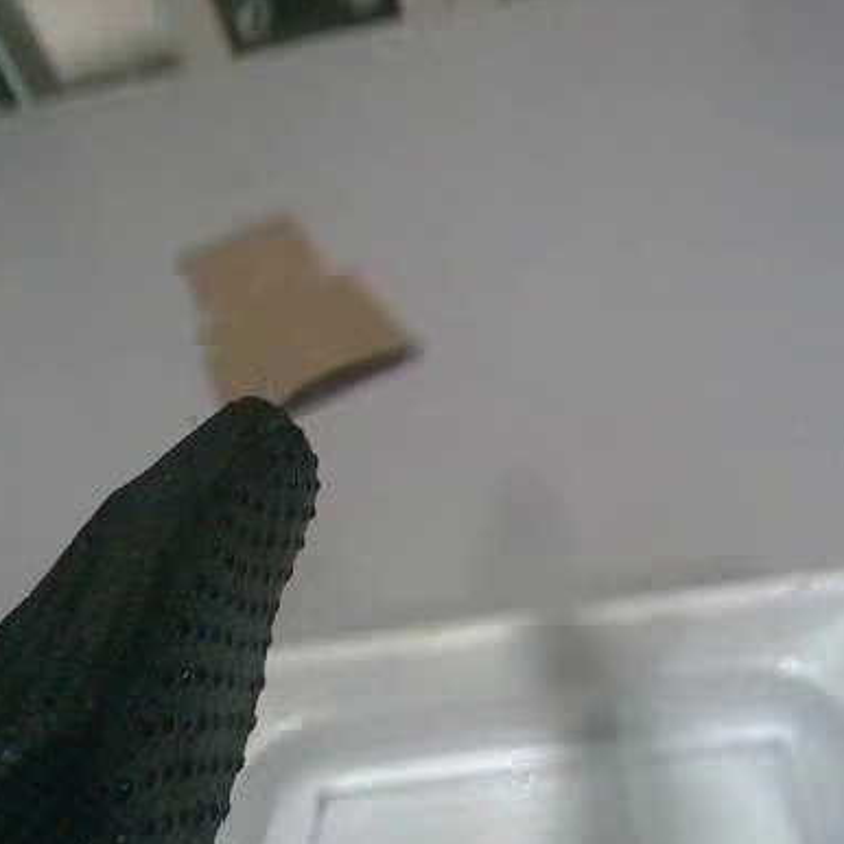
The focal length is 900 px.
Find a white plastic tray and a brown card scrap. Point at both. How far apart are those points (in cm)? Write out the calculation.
White plastic tray: at (753, 742), depth ~ 16.5 cm
Brown card scrap: at (296, 331), depth ~ 32.8 cm
Offset in the image plane ~ 15.0 cm
Depth offset = 32.8 - 16.5 = 16.3 cm
Total distance = sqrt(offset in the image plane**2 + depth offset**2) = sqrt(15.0**2 + 16.3**2) = 22.2 cm
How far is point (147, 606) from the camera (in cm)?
6.6
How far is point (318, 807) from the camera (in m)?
0.174
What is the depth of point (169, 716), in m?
0.066
